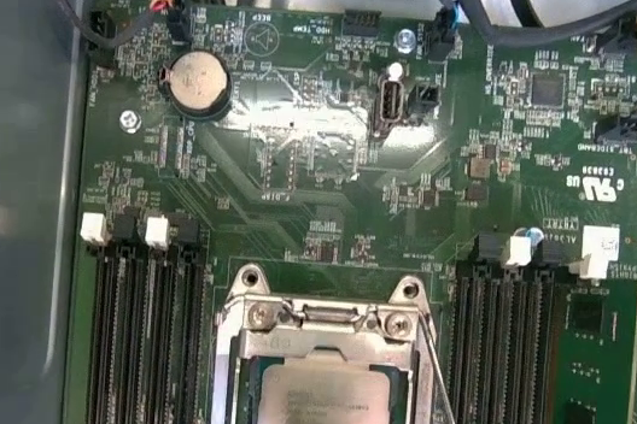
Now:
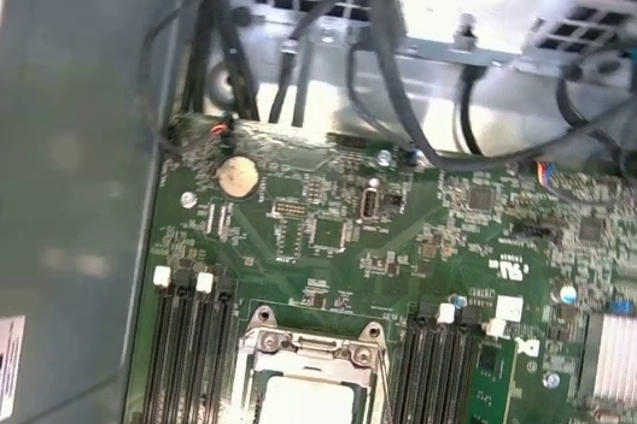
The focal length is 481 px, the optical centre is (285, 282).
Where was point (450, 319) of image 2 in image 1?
[526, 260]
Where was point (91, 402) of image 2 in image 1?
out of view
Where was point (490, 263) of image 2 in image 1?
[568, 180]
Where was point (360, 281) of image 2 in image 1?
[384, 219]
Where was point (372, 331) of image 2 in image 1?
[407, 290]
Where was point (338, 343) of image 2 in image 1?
[360, 310]
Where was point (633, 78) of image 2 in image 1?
out of view
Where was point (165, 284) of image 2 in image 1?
[100, 240]
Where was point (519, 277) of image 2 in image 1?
[611, 197]
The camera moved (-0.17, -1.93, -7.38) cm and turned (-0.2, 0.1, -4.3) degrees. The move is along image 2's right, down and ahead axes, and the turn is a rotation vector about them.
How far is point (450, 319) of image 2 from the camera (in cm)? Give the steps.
Match in image 1: (526, 260)
Lens distortion: small
Corrected for the turn = (526, 260) rotated by (0.2, -0.1, 4.3) degrees = (526, 276)
Parallax in x = 526 − 450 = 76 px
Pixels from centre = 526 − 285 = 241 px
Depth = (focal length × move right − pixels from centre × move ahead) / parallax = (481 × (-0.17) − 241 × (-7.38)) / 76 = (-81.77 − (-1778.58)) / 76 = 1696.81 / 76 = 22.3 cm
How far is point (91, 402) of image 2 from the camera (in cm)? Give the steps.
Match in image 1: out of view, so can't triangulate
Estimated depth ≈ 20.1 cm
